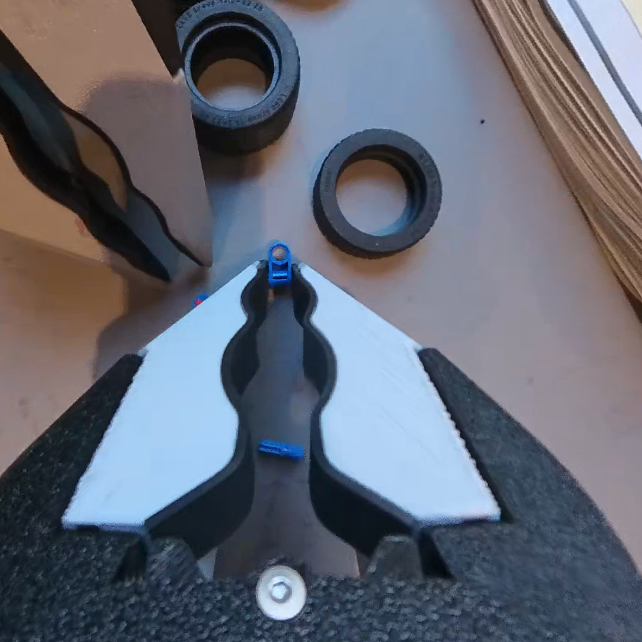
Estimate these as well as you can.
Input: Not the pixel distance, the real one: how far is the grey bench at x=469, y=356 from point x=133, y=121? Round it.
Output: 13 centimeters
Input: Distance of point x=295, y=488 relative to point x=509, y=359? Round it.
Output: 9 centimeters
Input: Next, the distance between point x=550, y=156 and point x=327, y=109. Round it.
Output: 9 centimeters
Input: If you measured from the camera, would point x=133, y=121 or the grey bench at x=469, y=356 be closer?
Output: Point x=133, y=121
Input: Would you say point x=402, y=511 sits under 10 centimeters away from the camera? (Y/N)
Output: Y
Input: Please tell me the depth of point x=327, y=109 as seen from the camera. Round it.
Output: 16 centimeters
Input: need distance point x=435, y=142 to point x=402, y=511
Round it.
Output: 14 centimeters
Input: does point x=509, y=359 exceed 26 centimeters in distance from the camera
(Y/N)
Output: N
